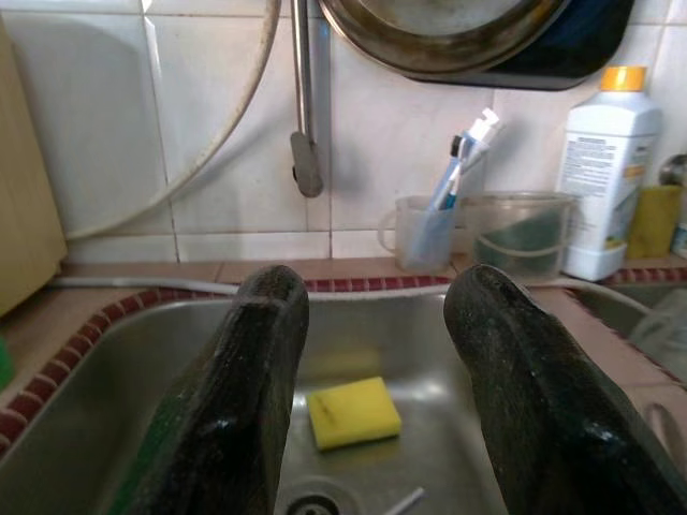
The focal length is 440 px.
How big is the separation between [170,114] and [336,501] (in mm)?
440

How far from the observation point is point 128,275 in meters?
0.49

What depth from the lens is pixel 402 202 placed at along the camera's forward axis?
1.664ft

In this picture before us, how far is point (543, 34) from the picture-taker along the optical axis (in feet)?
1.45

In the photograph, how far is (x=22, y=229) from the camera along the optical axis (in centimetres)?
40.5

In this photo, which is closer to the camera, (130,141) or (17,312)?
(17,312)

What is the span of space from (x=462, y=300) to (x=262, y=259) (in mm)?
467

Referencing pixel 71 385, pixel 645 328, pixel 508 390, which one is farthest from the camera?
pixel 645 328

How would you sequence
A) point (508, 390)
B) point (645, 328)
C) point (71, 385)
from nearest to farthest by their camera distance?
point (508, 390), point (71, 385), point (645, 328)

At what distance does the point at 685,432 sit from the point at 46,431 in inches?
17.37

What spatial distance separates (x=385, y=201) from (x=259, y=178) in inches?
6.15

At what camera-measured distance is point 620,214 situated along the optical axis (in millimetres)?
470

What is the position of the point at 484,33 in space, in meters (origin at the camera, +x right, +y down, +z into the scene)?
(0.133, -0.214, 0.412)

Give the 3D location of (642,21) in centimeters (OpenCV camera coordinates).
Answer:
(34.4, -27.1, 49.6)

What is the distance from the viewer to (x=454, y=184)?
0.46 m

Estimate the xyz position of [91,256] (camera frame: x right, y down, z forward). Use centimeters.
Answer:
(-30.9, 0.2, 51.9)

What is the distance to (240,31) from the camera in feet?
1.49

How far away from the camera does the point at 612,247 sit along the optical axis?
483 mm

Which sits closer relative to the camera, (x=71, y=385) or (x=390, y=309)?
(x=71, y=385)

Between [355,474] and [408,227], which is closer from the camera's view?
[355,474]

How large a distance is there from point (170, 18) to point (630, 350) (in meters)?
0.55

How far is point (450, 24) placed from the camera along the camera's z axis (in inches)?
15.89

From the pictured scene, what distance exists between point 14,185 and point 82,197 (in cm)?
9.5
